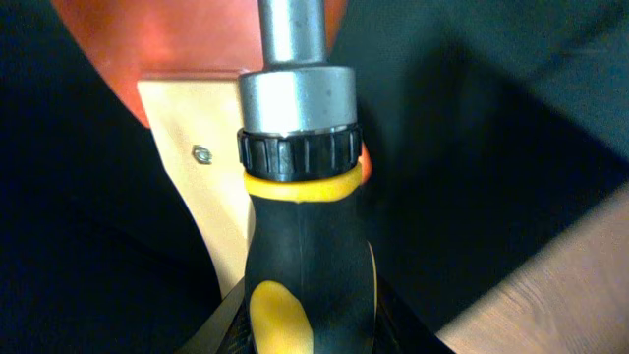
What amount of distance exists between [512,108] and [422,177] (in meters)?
0.055

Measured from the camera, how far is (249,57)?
3.65 inches

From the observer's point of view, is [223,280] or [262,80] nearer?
[262,80]

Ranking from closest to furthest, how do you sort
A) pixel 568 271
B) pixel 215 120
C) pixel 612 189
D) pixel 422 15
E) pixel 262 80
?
pixel 262 80 → pixel 215 120 → pixel 612 189 → pixel 422 15 → pixel 568 271

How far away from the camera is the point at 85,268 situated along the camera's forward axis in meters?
0.121

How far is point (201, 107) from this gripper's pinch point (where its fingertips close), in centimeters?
6.5

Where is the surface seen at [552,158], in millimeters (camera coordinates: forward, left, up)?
(139, -104, 8)

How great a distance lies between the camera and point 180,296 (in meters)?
0.148

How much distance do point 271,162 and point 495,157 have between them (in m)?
0.136

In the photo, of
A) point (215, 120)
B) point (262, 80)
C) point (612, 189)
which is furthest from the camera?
point (612, 189)

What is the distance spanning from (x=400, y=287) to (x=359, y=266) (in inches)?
3.76

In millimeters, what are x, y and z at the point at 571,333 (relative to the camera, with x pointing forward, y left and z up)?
(424, -343, -210)

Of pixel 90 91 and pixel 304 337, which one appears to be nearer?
pixel 304 337

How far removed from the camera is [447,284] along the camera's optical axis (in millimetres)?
141

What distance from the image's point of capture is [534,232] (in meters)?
0.131

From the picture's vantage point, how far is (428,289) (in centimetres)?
14.5

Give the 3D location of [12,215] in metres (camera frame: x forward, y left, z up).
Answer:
(0.114, 0.110, -0.014)

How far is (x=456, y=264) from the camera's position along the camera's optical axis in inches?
5.63

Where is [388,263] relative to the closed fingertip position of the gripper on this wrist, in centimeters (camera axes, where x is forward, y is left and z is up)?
(7.0, -3.9, -1.0)

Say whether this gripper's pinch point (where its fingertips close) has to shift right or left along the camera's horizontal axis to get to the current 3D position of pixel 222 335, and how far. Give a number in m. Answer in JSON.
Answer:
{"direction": "left", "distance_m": 0.017}

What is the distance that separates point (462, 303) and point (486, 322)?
9.41 inches

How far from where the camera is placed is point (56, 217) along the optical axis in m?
0.127

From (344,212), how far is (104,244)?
120 millimetres

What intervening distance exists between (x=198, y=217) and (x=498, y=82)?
5.88 inches

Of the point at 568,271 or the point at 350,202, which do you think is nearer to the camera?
the point at 350,202

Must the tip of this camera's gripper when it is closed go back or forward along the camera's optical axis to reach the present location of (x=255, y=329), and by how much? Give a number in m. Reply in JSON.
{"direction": "back", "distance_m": 0.026}

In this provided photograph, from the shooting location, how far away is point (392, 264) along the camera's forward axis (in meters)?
0.163
